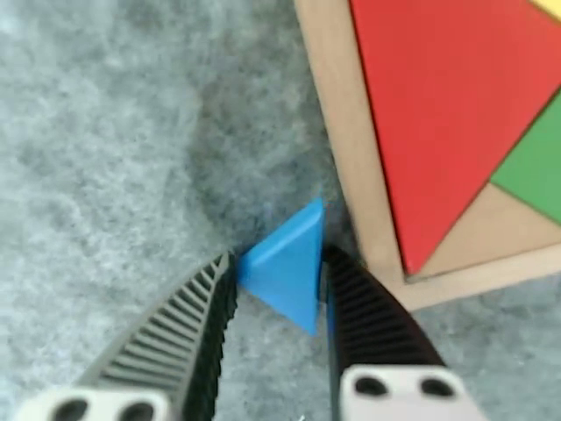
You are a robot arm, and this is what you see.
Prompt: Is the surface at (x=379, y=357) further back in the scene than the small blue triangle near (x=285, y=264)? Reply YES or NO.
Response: NO

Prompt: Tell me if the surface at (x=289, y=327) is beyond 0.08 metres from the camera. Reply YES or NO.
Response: YES

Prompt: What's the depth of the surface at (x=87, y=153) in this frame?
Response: Somewhere near 108 millimetres.

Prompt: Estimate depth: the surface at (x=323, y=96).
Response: Somewhere near 93 millimetres.

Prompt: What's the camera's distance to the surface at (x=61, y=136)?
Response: Looks like 105 millimetres.

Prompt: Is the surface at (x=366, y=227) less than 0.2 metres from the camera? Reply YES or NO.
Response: YES

